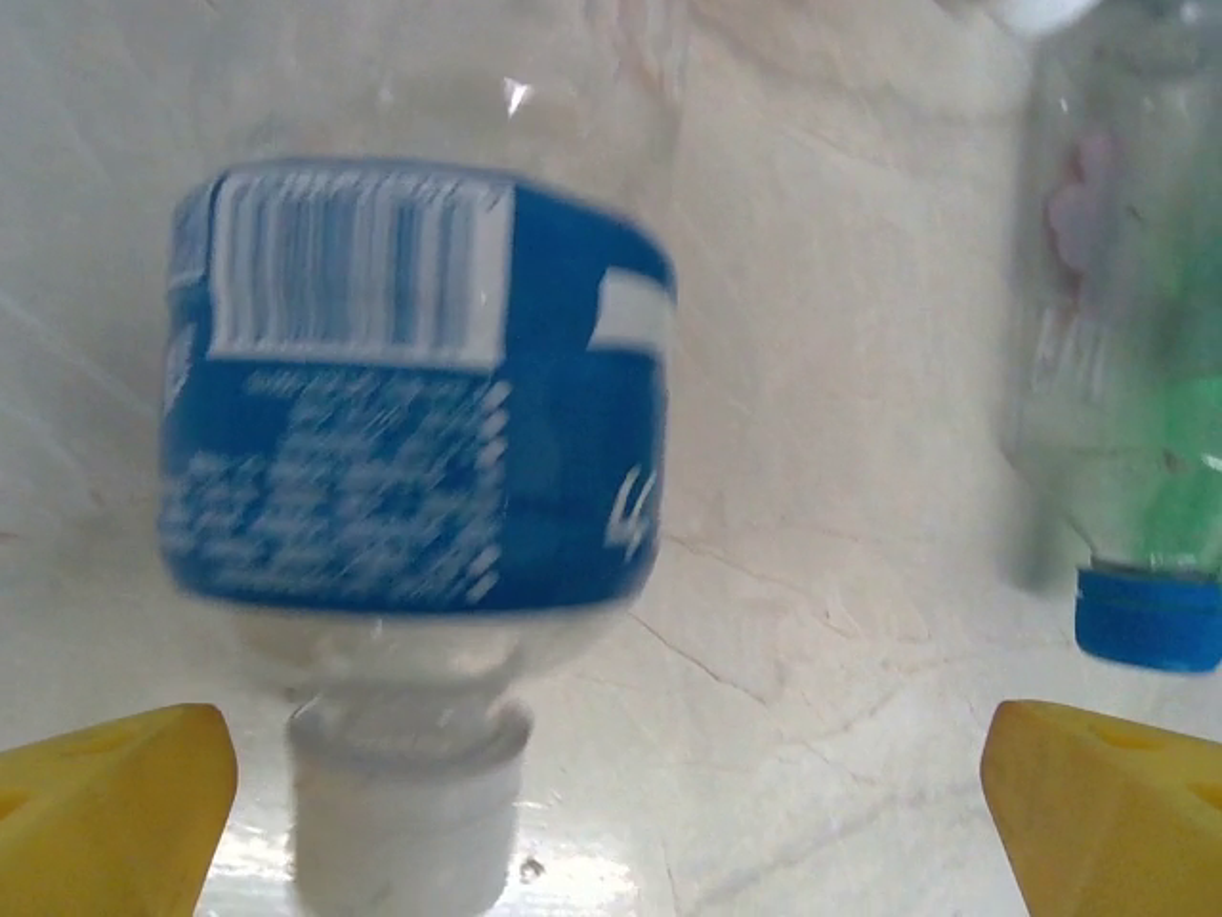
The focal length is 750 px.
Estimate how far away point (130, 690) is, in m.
0.12
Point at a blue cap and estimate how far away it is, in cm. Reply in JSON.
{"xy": [1138, 619], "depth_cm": 17.7}
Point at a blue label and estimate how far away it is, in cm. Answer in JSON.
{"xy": [413, 425], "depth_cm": 6.9}
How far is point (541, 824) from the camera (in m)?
0.15
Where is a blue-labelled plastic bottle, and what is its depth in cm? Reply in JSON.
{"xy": [422, 281], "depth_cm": 6.8}
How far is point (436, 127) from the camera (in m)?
0.13
